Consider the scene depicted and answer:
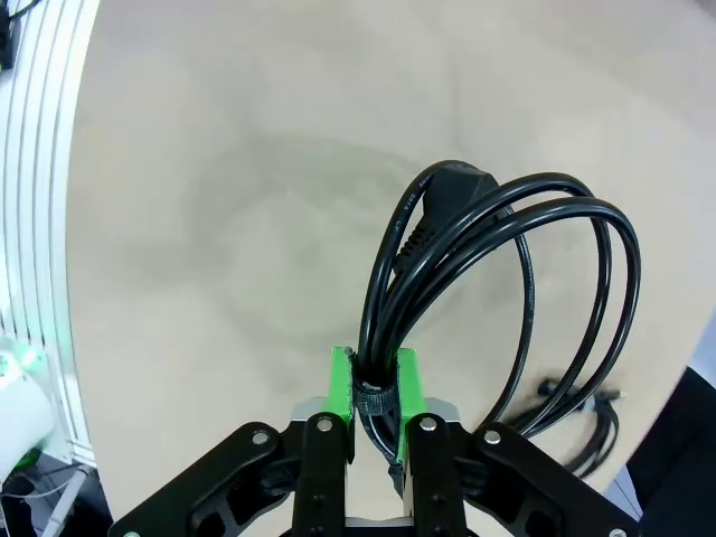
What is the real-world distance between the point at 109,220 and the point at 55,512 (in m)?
1.705

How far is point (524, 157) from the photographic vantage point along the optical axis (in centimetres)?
24.6

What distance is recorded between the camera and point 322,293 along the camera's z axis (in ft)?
0.897

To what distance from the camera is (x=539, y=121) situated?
237mm

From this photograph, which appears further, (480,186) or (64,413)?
(64,413)

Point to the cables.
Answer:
(445, 187)

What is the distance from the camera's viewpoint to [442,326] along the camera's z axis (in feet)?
0.942

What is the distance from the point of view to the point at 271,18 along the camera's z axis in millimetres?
206

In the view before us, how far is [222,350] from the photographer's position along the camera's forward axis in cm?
28.6

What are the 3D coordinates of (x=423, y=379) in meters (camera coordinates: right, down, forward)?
(0.049, 0.079, 0.304)

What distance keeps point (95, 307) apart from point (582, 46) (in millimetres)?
409

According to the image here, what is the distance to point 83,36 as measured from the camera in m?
0.309

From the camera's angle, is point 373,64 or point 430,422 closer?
point 430,422

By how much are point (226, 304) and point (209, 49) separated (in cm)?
17.3

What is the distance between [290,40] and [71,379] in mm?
536

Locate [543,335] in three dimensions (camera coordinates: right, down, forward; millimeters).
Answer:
(145, 46, 296)

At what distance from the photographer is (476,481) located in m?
0.096

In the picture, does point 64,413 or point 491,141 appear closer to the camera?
point 491,141
